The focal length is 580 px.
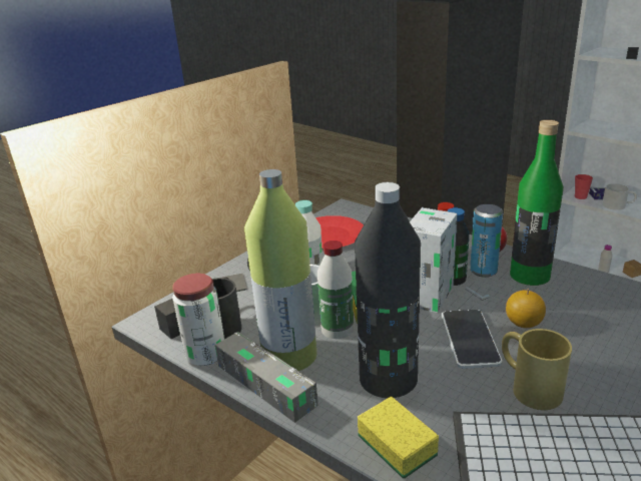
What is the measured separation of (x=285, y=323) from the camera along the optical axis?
861mm

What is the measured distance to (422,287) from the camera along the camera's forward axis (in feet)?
3.307

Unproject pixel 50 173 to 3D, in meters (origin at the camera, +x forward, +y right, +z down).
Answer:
(1.057, -0.473, -0.117)

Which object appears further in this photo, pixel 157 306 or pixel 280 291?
pixel 157 306

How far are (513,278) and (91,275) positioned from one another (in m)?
0.819

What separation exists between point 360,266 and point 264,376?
0.219 m

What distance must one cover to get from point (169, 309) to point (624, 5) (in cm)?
216.7

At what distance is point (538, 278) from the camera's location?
1066 mm

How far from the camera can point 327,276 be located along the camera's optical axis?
0.922 meters

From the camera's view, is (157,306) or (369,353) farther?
(157,306)

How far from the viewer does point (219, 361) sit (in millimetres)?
919

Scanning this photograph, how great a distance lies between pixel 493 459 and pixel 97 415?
891 mm

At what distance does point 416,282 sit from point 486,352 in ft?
0.733

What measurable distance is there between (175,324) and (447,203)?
1.790 feet

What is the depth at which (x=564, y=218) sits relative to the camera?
262.9 cm

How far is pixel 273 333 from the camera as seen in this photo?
0.873 meters

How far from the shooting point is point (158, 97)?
3.881ft

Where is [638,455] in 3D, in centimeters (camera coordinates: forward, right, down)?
(69.7, 39.1, 26.4)

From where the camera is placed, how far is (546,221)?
39.85 inches

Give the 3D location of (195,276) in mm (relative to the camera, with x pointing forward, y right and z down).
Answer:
(910, -191, 55)
